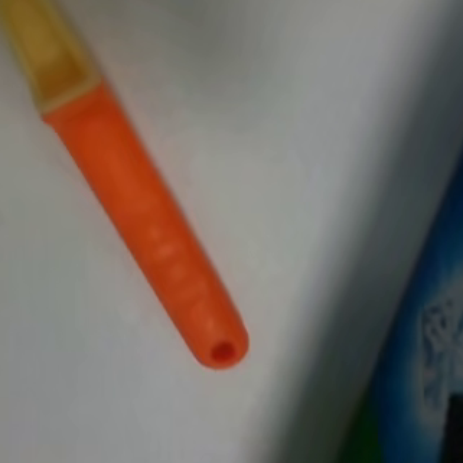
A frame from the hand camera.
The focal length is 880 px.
required jaw opening for the handle (inches) = 0.6
